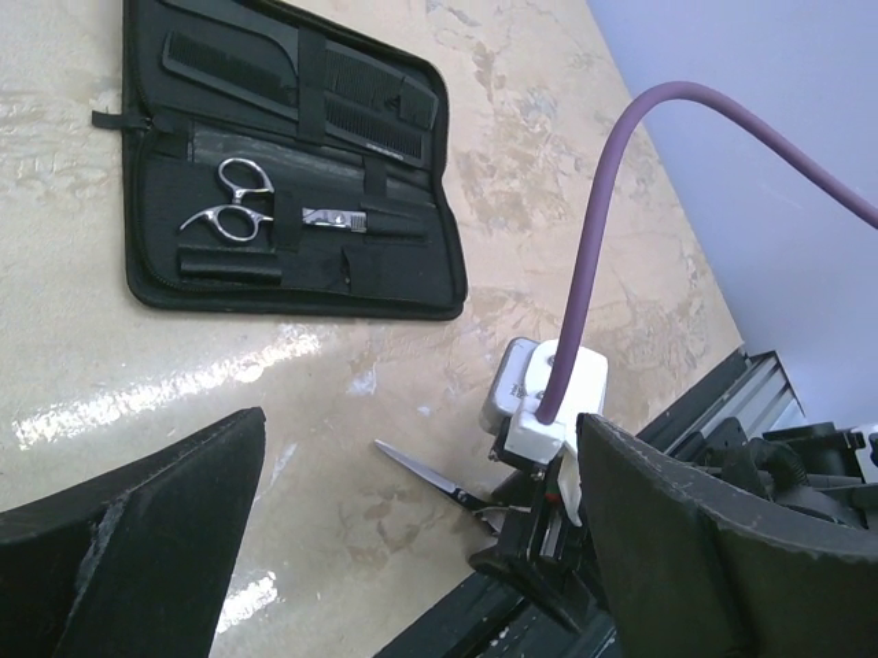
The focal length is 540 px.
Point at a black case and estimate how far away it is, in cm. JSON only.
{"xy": [261, 81], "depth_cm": 33.6}
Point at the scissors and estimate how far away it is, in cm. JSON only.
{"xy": [349, 220], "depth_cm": 35.1}
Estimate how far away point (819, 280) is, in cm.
66.8
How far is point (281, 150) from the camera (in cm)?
34.0
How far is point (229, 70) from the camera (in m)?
0.324
